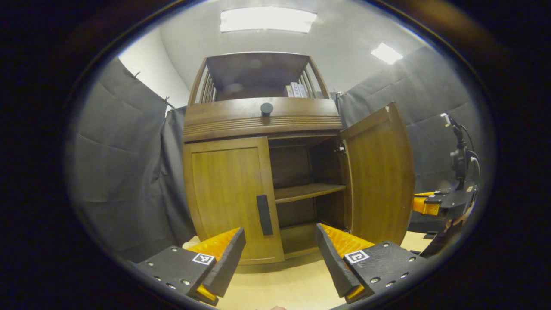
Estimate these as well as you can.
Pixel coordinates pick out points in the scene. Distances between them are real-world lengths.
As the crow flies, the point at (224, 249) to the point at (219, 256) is 1.2 centimetres.
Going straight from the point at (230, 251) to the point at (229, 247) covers 0.7 centimetres.
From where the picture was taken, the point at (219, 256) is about 7.2 centimetres away.
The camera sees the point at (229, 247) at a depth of 9.0 centimetres.
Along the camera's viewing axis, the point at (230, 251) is 8.3 centimetres out.
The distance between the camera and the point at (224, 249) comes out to 8.3 centimetres.
